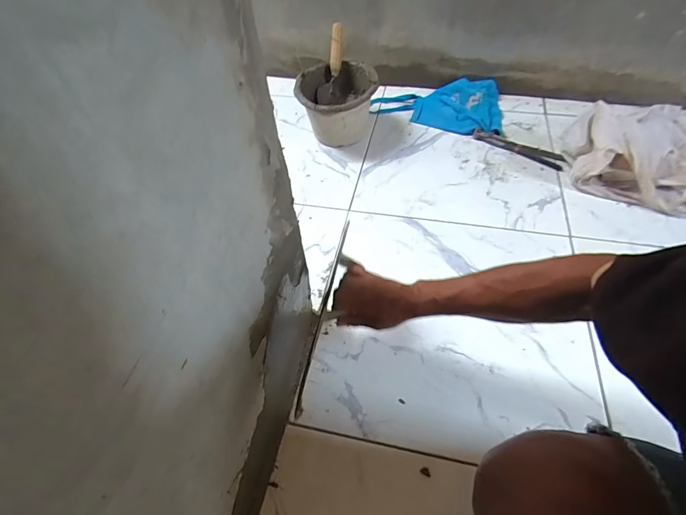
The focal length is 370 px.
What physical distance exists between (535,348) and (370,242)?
38.5cm

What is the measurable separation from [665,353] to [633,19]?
1.12m

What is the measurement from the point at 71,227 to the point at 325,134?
0.92 meters

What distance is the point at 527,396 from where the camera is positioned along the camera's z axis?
61.9 centimetres

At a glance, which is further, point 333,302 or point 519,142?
point 519,142

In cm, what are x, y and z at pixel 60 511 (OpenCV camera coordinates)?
(-15.3, 13.7, 20.0)

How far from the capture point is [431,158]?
1018 millimetres

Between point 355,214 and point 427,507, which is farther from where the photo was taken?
point 355,214

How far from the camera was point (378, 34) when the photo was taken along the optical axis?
45.58 inches

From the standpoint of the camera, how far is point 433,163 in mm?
1001

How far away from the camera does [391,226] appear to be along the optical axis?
869mm

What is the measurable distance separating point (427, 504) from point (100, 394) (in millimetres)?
489

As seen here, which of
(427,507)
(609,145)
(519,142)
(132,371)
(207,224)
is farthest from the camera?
(519,142)

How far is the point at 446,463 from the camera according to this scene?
1.842 ft

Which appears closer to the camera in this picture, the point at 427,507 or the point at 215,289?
the point at 215,289

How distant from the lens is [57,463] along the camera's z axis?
194mm

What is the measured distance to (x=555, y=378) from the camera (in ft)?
2.08

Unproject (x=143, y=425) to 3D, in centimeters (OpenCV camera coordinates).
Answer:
(-14.0, 11.7, 26.0)

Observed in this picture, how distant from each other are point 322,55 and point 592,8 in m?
0.78

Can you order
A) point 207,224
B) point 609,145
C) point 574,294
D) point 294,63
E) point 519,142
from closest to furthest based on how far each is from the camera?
point 207,224, point 574,294, point 609,145, point 519,142, point 294,63

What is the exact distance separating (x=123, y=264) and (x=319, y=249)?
62.7cm

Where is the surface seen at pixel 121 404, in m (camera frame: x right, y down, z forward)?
(-0.141, 0.093, 0.236)

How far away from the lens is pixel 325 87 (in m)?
1.08
